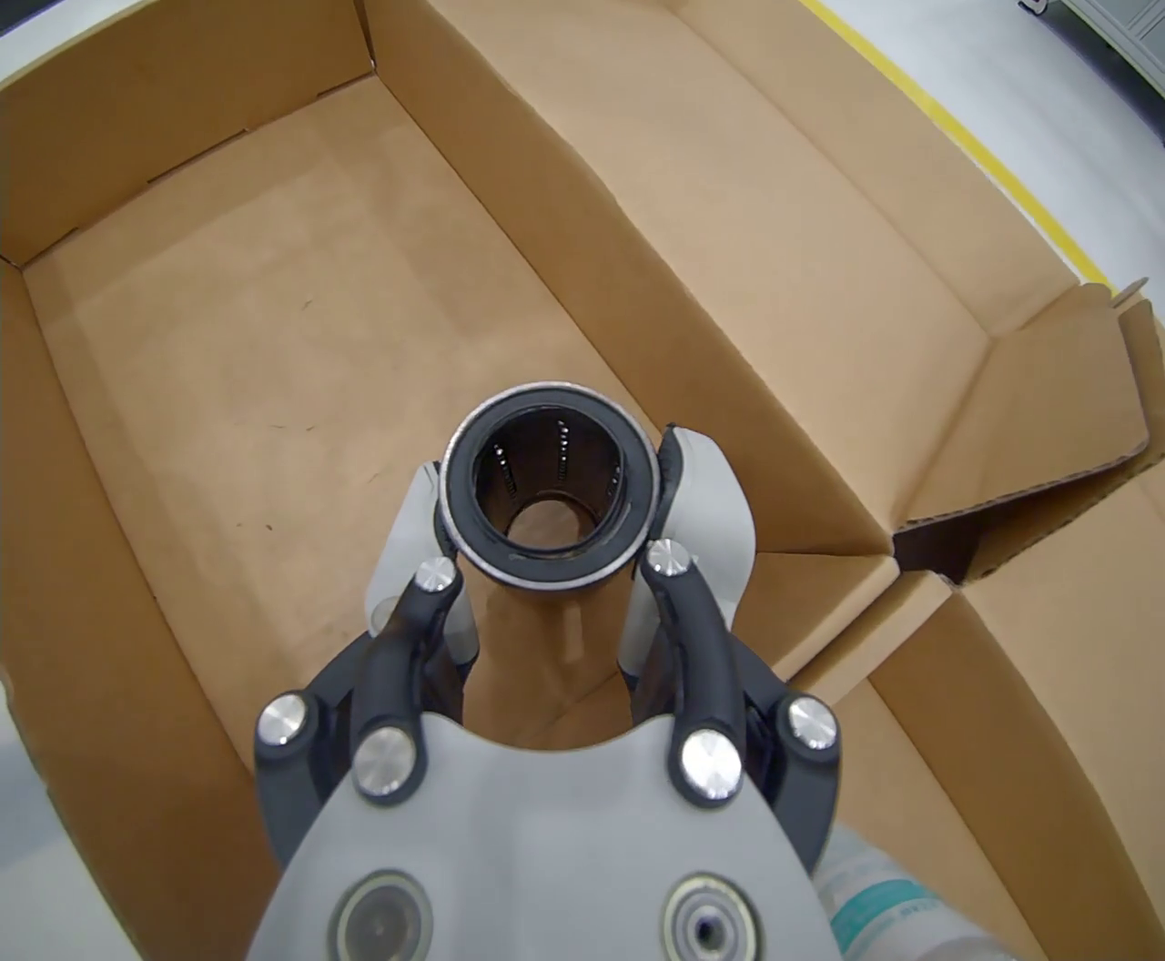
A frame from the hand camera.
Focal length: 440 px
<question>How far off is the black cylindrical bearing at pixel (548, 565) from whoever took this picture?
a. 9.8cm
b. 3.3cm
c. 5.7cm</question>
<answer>a.</answer>
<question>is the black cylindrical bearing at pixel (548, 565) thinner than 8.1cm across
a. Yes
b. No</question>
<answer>a.</answer>
